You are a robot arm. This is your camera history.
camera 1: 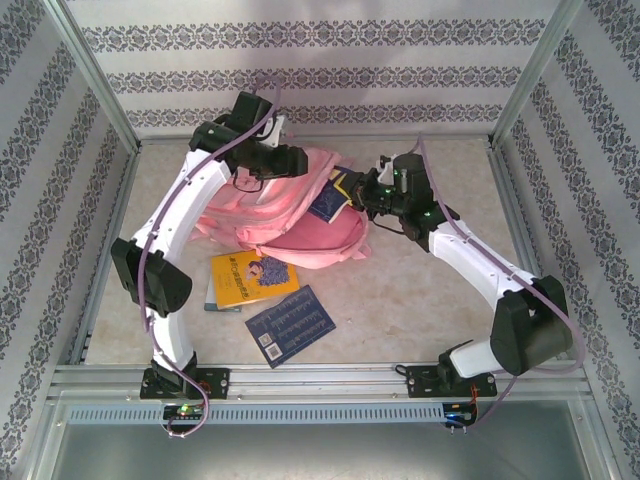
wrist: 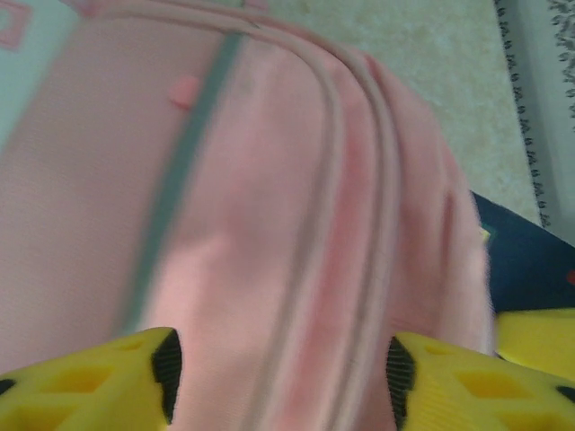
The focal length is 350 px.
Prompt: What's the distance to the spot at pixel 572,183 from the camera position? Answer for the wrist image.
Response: The spot at pixel 572,183 sits about 59 centimetres away.

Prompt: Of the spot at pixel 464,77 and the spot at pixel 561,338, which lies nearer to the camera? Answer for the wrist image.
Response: Going with the spot at pixel 561,338.

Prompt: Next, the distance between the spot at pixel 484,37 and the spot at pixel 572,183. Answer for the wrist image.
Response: Looks like 29 centimetres.

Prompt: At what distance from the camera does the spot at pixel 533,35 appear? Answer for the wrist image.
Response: About 59 centimetres.

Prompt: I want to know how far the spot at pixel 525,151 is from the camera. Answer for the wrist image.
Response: 58 centimetres, roughly.

